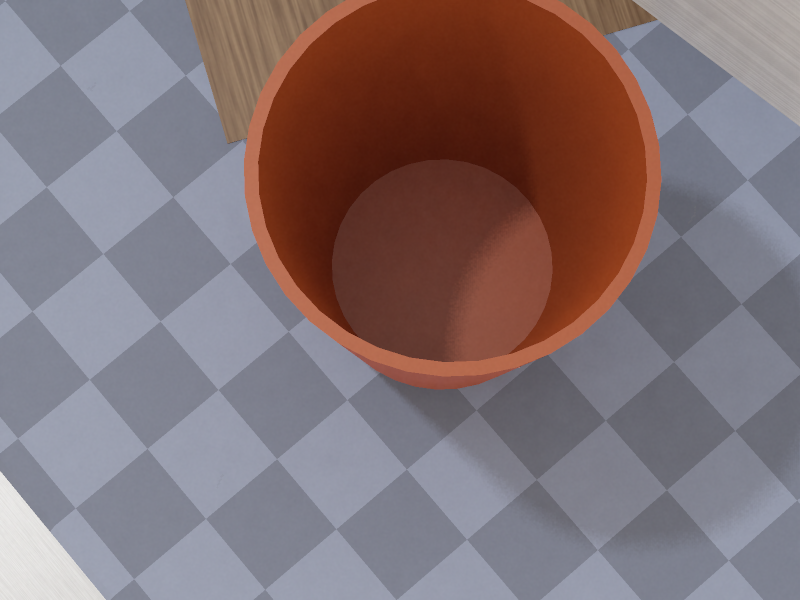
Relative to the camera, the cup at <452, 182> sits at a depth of 56.2 cm.
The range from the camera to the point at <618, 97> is 47.6 cm.
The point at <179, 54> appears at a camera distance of 57.3 cm.
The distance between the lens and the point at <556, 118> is 51.3 cm.
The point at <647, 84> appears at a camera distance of 57.2 cm.
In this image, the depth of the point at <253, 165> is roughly 46.7 cm.
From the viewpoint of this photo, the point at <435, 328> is 55.5 cm away.
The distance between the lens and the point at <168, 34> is 57.4 cm.
